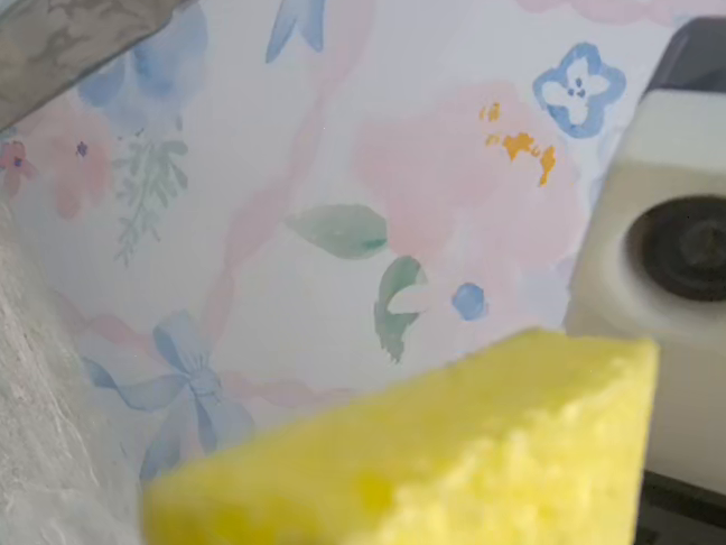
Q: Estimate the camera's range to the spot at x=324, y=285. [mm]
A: Approximately 699 mm.
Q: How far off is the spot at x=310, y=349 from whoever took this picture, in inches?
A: 27.9 in.
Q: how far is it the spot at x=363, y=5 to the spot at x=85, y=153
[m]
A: I'd say 0.277 m.
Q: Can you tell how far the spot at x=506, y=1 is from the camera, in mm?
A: It's 663 mm away.
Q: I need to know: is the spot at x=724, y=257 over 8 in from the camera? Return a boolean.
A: False
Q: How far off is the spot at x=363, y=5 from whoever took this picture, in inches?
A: The camera is 26.4 in from the spot at x=363, y=5.
